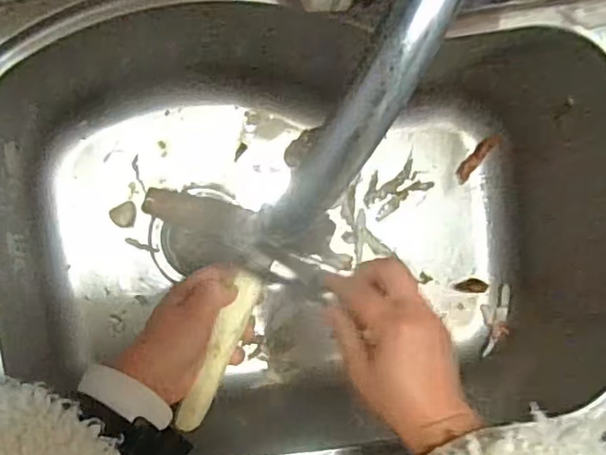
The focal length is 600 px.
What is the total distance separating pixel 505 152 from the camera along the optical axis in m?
0.69

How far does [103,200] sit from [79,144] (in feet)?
0.21

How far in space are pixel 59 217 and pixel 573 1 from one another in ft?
1.58

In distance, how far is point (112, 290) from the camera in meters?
0.65

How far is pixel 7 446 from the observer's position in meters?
0.30

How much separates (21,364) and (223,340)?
0.654 feet

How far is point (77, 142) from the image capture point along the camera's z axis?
0.62 m

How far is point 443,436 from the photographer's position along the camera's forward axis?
15.72 inches

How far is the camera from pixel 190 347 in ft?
1.34

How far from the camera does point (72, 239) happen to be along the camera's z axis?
0.62 metres

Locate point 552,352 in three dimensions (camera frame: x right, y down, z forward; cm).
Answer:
(22.7, 12.3, 62.7)

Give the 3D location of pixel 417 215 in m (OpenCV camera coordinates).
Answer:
(0.114, -0.008, 0.703)

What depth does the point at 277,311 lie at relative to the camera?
2.236 feet

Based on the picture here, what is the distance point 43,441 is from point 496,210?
53.2cm

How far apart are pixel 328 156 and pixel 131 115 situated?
46.3 cm

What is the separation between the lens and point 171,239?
2.163 feet

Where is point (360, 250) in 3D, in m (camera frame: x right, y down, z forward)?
(0.056, 0.028, 0.692)
